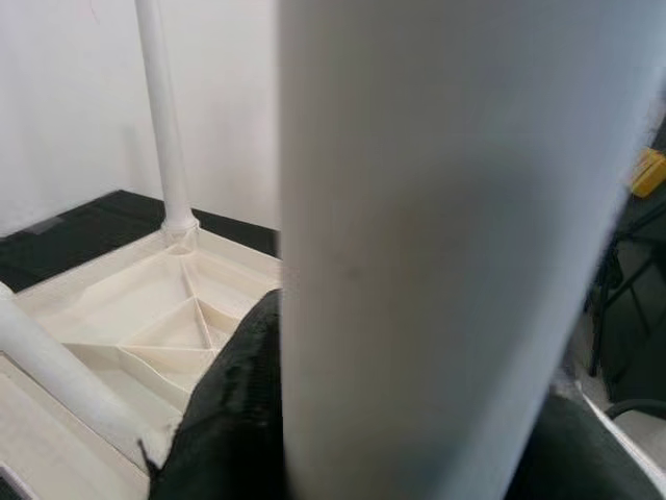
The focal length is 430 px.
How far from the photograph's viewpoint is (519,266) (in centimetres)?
5.9

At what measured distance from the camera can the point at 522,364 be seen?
66mm

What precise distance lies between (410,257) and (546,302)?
0.072 feet

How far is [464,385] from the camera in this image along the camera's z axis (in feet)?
0.217

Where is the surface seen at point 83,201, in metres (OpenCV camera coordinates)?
(-0.453, -0.083, 0.757)

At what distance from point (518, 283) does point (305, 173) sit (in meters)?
0.035

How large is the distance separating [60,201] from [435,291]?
820 millimetres

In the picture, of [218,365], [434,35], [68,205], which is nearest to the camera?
[434,35]

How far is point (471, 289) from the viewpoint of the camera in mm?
60

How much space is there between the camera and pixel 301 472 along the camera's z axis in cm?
6.9

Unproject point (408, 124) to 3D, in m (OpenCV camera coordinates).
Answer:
(0.009, -0.016, 0.054)

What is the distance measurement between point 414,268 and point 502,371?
0.023 m

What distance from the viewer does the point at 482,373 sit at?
0.066 meters

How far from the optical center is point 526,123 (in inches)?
2.07

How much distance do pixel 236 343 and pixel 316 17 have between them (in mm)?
53

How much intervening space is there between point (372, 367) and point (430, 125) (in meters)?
0.038

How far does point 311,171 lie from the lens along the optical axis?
0.062 metres

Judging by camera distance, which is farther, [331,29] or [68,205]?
[68,205]

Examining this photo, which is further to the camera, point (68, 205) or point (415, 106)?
point (68, 205)

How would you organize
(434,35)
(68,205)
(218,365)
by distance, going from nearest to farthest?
(434,35)
(218,365)
(68,205)

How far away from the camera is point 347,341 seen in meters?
0.068

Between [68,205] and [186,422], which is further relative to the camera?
[68,205]

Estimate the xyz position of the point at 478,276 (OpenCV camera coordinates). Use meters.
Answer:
(0.020, 0.004, 0.059)
